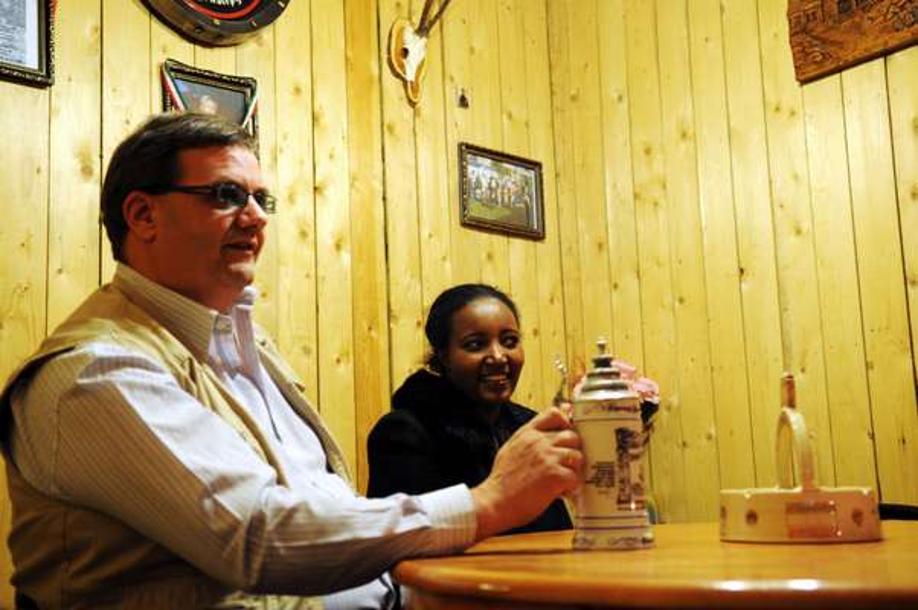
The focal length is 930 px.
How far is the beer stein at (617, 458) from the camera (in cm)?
129.4
